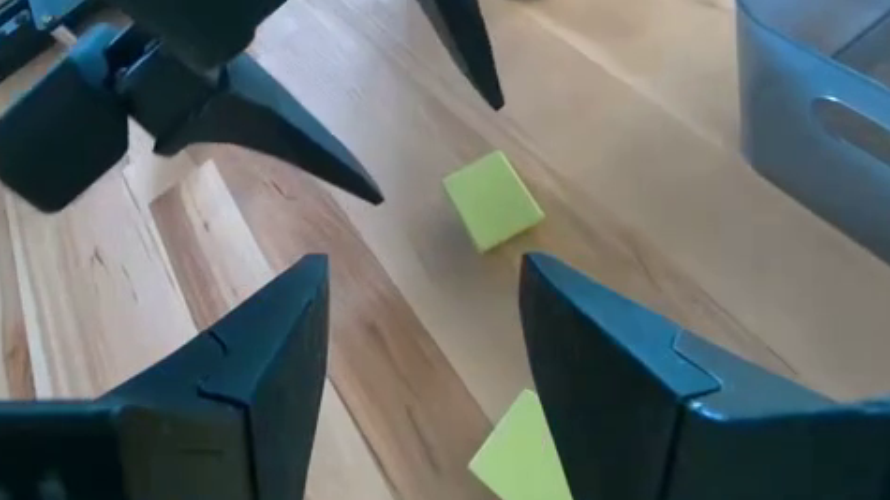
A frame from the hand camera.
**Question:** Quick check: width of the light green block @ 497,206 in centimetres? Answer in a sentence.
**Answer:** I'd put it at 3.0 cm.

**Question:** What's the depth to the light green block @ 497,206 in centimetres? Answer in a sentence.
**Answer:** I'd estimate 26.1 cm.

